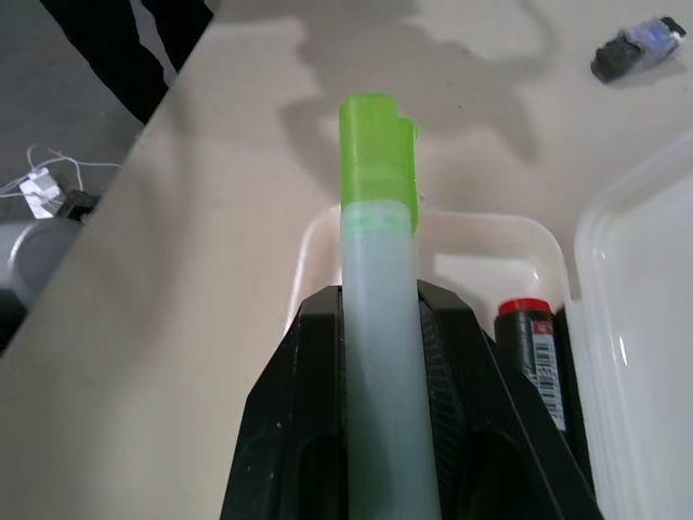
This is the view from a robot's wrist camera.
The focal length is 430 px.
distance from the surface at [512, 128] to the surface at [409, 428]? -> Best guess: 195 mm.
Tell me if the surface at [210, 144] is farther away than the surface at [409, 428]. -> yes
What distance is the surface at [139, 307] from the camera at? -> Roughly 179 mm from the viewpoint.
